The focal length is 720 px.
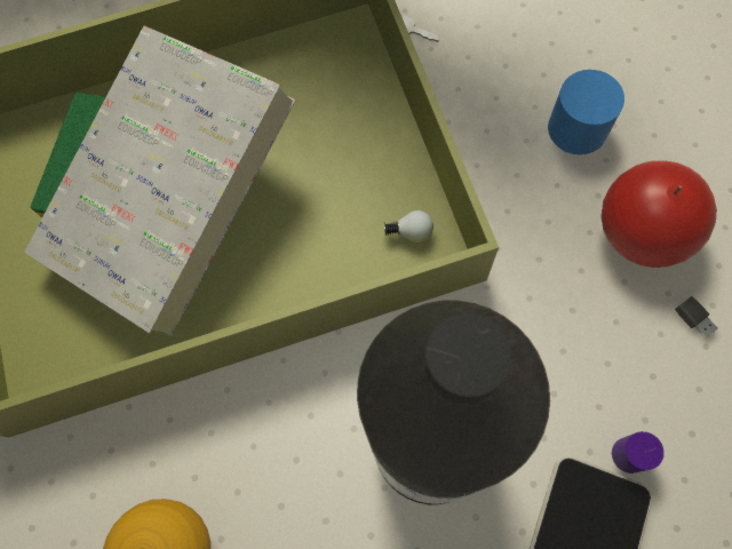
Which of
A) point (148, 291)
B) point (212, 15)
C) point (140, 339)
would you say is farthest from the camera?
point (212, 15)

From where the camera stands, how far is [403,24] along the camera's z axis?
0.584 meters

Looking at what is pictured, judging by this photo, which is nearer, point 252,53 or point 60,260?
point 60,260

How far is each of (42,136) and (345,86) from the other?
278mm

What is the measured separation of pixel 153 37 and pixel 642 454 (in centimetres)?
48.4

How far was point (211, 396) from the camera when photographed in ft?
1.858

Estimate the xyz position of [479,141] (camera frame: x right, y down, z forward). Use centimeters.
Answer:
(10.0, -11.7, 63.0)

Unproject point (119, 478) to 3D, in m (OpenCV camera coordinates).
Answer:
(-0.189, 0.156, 0.549)

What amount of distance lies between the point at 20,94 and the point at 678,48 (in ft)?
1.957

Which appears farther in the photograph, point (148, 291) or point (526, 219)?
point (526, 219)

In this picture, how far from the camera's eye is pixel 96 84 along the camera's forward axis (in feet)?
2.172

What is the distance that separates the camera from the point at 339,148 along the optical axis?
630 millimetres

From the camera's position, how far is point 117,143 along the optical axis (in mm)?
561

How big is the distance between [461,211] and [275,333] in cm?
17.6

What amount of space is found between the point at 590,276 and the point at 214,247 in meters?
0.302

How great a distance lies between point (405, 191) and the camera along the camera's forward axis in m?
0.614

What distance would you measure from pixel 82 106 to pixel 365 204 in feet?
0.855

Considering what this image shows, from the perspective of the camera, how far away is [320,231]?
1.985ft

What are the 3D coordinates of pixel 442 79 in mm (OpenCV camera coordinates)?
(69, -177, 652)

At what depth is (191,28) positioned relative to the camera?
0.635 meters

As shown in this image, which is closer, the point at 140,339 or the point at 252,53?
the point at 140,339

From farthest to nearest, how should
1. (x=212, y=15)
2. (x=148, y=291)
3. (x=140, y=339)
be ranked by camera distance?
(x=212, y=15), (x=140, y=339), (x=148, y=291)

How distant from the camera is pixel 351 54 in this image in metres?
0.662
